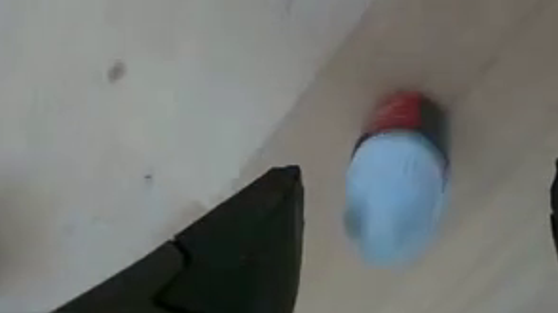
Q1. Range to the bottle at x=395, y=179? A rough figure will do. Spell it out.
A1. Four inches

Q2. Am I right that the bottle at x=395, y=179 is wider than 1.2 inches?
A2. Nope

